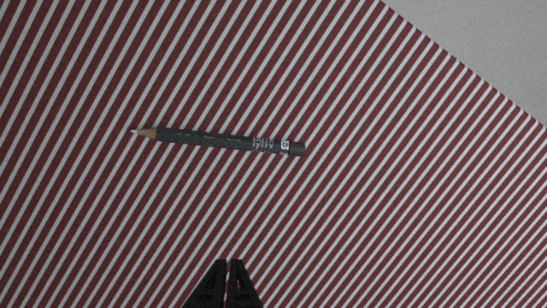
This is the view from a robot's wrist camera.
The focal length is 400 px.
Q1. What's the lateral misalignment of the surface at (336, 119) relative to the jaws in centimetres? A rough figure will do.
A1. 7 centimetres to the right

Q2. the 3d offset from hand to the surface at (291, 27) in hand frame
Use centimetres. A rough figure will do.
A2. 3 centimetres to the right; 5 centimetres up; 19 centimetres forward

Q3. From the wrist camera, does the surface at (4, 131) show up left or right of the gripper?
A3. Left

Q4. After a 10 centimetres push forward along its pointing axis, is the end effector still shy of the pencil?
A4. Yes

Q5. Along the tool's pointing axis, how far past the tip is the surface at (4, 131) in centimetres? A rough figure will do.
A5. 17 centimetres

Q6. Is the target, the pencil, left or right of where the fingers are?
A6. Left

